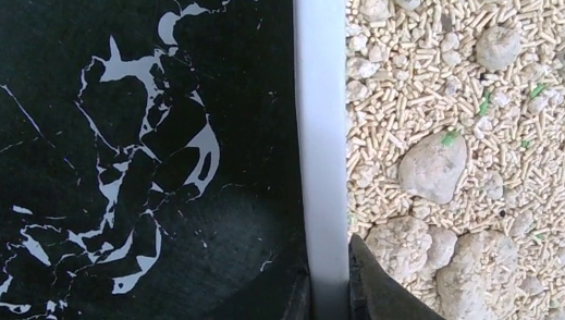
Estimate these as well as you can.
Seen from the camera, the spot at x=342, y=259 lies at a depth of 9.9 centimetres.
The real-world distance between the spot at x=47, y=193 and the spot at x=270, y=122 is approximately 8.1 centimetres.
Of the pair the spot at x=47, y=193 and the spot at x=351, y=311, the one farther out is the spot at x=47, y=193.
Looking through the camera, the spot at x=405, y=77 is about 14.6 centimetres away.
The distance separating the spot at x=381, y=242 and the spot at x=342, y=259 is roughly 6.9 centimetres.
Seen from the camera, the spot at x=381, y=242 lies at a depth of 16.4 centimetres.
